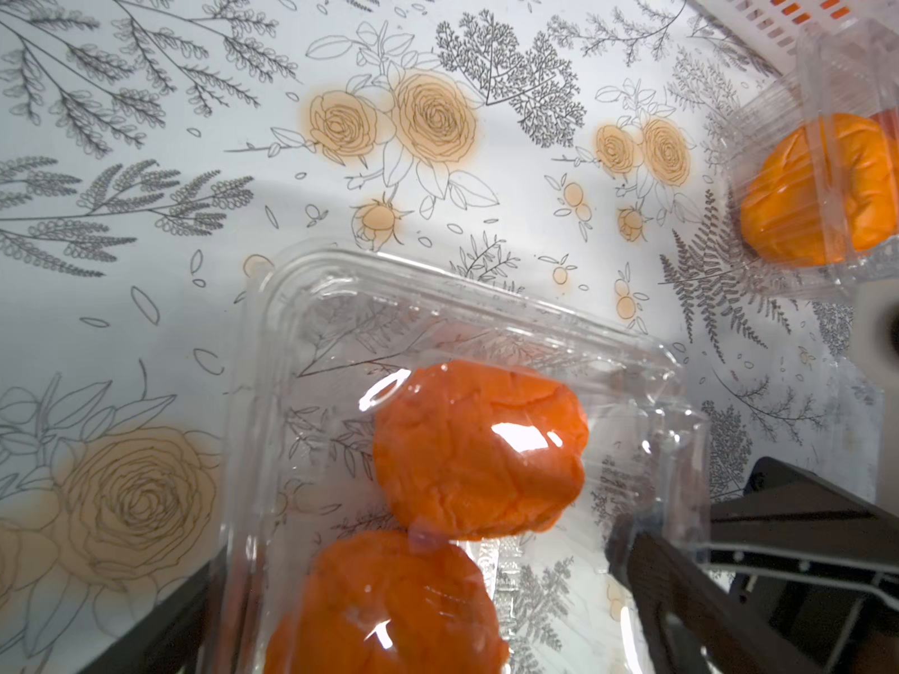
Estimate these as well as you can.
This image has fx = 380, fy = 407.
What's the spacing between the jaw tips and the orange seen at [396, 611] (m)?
0.021
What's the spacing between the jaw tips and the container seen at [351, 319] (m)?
0.082
